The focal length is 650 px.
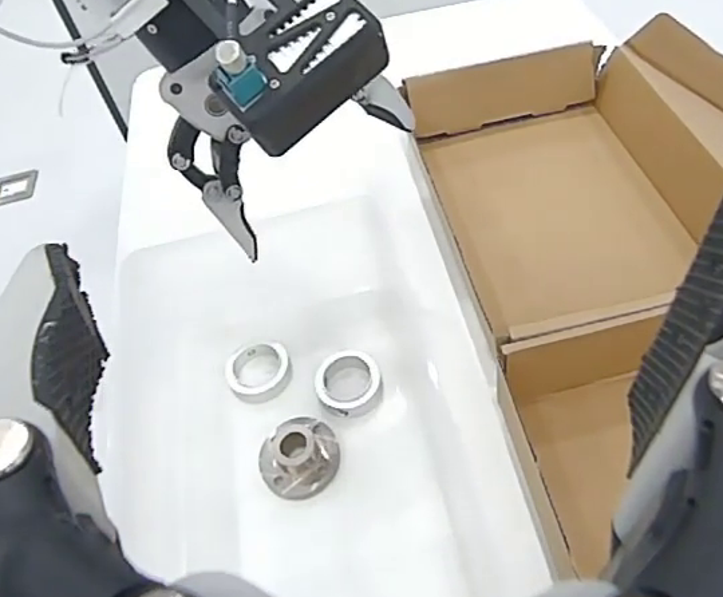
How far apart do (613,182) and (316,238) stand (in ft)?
0.935

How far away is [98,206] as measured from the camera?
1.706 metres

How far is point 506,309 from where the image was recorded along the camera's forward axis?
1.711 feet

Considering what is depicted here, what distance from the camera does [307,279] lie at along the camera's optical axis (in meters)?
0.575

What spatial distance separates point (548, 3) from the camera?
0.789 meters

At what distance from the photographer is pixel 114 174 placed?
69.58 inches

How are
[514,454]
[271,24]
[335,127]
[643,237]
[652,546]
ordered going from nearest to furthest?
[652,546]
[271,24]
[514,454]
[643,237]
[335,127]

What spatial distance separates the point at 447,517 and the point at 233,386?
18.5cm

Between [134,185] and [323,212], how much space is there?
21.0cm

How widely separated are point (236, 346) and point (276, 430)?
9.2cm

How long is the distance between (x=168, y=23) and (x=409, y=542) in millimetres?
337

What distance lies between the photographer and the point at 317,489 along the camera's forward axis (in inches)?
18.13

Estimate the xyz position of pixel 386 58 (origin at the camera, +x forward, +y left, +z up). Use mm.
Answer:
(255, -7, 98)

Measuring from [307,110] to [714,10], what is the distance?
2.115 metres

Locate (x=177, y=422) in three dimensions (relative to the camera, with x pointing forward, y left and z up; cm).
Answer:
(50.9, 14.0, -8.9)

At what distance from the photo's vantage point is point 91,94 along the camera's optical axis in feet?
6.631

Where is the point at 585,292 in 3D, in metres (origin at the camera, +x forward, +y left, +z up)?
(0.518, -0.177, 0.005)

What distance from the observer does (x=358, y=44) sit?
0.242 m

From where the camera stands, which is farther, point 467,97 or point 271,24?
point 467,97

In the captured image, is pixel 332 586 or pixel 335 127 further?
pixel 335 127

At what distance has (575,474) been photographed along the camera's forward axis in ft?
1.438

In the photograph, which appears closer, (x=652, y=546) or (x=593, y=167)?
(x=652, y=546)

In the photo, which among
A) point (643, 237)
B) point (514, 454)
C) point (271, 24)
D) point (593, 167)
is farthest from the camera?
point (593, 167)
